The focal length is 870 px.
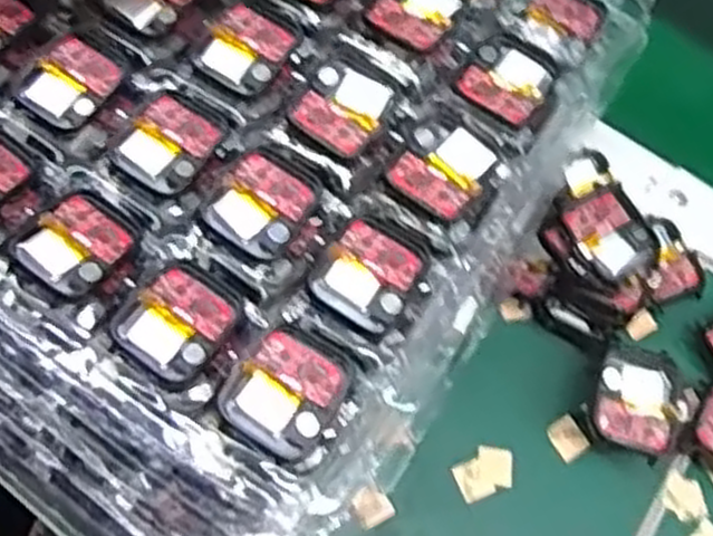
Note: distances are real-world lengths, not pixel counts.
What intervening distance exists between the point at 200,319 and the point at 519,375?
0.186m

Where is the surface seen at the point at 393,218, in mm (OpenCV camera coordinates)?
(14, -20, 347)

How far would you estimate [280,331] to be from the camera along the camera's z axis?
319 millimetres

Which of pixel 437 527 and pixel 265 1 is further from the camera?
pixel 437 527

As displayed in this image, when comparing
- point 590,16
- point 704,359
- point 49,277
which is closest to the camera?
point 49,277

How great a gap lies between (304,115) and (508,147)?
88mm

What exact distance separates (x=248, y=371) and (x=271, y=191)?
73mm

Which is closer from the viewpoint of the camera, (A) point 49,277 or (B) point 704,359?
(A) point 49,277

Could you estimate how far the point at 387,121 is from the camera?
0.360 m

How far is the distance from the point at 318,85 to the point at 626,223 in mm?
171

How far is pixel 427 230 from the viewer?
34.9cm

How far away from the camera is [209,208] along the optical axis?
1.101 ft

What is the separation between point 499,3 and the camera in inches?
16.16

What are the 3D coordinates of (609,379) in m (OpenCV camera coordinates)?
(0.115, 0.049, 0.421)

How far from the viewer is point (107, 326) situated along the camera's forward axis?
313 millimetres

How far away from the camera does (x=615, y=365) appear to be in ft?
1.393

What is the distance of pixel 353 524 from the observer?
40.8 cm

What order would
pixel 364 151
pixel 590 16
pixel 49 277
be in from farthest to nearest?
1. pixel 590 16
2. pixel 364 151
3. pixel 49 277

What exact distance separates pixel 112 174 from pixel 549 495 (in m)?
0.247

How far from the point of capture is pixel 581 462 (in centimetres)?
43.3

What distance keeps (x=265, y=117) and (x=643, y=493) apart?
0.245m

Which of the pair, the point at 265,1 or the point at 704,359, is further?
the point at 704,359

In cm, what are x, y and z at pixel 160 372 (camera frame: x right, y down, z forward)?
(-7.0, 3.7, 30.9)
